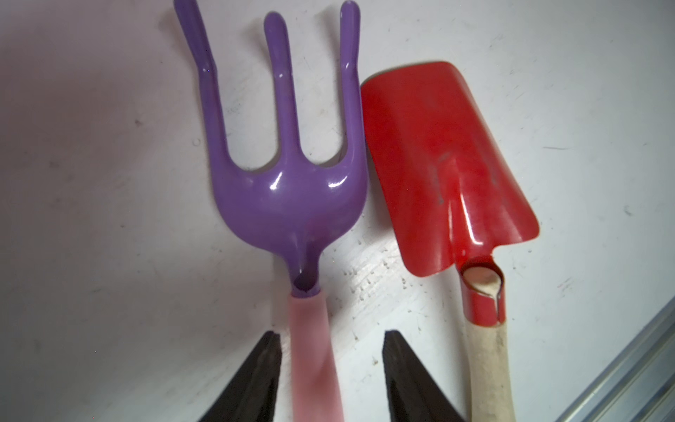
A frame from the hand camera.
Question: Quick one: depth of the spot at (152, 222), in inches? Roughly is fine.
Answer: 4 in.

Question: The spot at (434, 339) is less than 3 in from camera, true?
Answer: Nope.

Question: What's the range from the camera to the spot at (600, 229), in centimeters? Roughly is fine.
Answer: 15 cm.

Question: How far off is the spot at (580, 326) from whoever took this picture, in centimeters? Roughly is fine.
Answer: 15 cm.

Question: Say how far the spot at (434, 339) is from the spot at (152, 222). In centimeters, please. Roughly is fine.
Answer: 15 cm.

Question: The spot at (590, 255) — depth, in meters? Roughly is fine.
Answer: 0.15 m.

